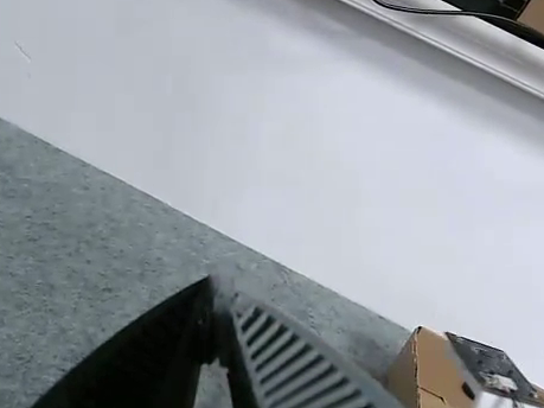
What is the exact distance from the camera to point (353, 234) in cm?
49.8

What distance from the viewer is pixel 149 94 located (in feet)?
1.62

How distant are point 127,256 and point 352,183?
207mm

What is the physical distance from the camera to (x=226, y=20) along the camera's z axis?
460mm

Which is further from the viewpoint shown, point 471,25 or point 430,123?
point 430,123

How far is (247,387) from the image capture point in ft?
0.31

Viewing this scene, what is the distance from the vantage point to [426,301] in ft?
1.66

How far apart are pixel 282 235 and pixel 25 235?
0.748 ft

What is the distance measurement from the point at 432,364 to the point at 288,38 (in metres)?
0.29

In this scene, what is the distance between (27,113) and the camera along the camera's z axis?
1.717 feet

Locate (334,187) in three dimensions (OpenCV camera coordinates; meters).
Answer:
(0.057, -0.015, 0.488)

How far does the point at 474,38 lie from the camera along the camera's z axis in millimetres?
409

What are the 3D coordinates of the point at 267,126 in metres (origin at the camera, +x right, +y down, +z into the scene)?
(-0.004, -0.070, 0.481)

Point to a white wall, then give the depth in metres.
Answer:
[319, 125], 0.472 metres

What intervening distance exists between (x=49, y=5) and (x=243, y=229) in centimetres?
27.5

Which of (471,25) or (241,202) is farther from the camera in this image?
(241,202)

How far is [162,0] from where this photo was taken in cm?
46.5

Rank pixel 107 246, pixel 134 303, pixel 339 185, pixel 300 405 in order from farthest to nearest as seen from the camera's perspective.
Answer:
pixel 339 185 → pixel 107 246 → pixel 134 303 → pixel 300 405

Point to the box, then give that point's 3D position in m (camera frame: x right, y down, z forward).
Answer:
[436,378], at (0.131, 0.139, 0.433)
